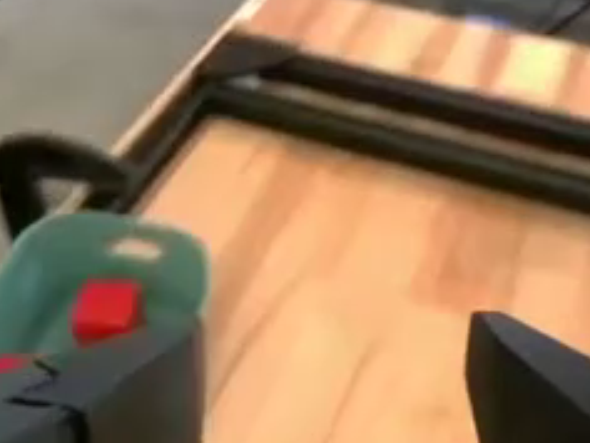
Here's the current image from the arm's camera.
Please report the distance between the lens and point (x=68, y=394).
Approx. 7.5 centimeters
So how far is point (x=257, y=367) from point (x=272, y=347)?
Approx. 1.5 centimeters
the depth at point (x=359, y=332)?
Approx. 45.3 centimeters
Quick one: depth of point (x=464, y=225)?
Approx. 51.2 centimeters
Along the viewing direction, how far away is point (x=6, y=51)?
Approx. 213.6 centimeters
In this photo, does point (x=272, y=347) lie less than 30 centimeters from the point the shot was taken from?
No
